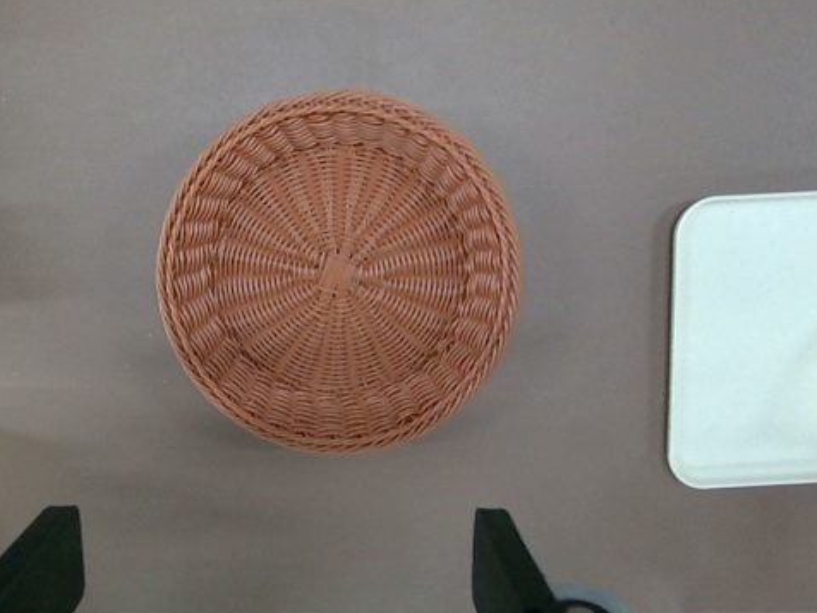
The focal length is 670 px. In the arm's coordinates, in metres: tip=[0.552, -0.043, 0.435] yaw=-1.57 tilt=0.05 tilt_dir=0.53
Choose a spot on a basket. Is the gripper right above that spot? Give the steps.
Basket: pixel (342, 268)
Where the gripper would land: (327, 303)
Gap right in the picture ≈ 0.014 m
Gap up in the picture ≈ 0.030 m
Picture right, in the arm's axes = (cos(yaw), sin(yaw)) = (cos(-1.57), sin(-1.57)) = (0.001, -1.000)
Picture up, in the arm's axes = (-sin(yaw), cos(yaw)) = (1.000, 0.001)
Move = gap right × picture right + gap up × picture up = 0.014 × (0.001, -1.000) + 0.030 × (1.000, 0.001) = (0.030, -0.014) m
New position = tip + move = (0.552, -0.043) + (0.030, -0.014) = (0.582, -0.057) m
Distance to move = √(0.030² + (-0.014)²) = 0.033 m
Lined up (within 0.02 m)? 0.033 ≥ 0.02, so no
